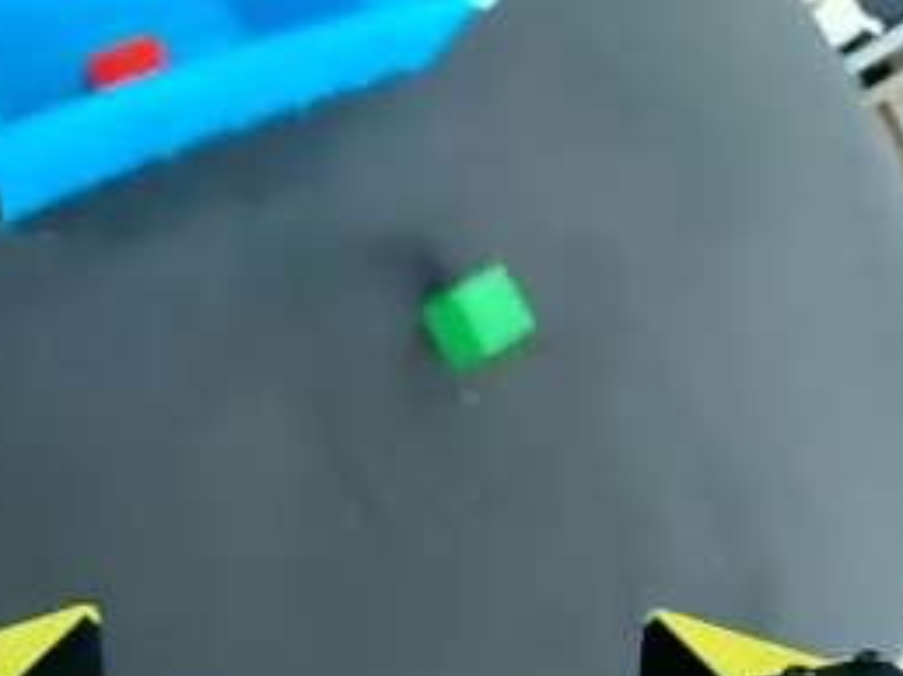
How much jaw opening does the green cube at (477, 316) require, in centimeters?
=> ~4.4 cm
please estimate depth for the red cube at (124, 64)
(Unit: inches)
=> ~10.3 in
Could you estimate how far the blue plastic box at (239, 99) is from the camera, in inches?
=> ~10.8 in
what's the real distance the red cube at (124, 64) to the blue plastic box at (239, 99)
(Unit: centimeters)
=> ~4.8 cm
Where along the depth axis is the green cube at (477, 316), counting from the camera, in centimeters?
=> ~30.1 cm
